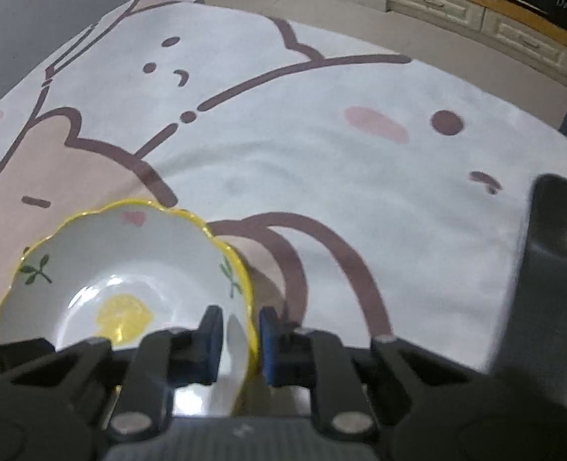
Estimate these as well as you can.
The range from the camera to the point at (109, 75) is 12.6 inches.
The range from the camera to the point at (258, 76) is 11.3 inches.
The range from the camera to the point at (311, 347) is 3.6 inches.
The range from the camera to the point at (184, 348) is 3.7 inches.
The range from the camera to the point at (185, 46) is 12.8 inches.
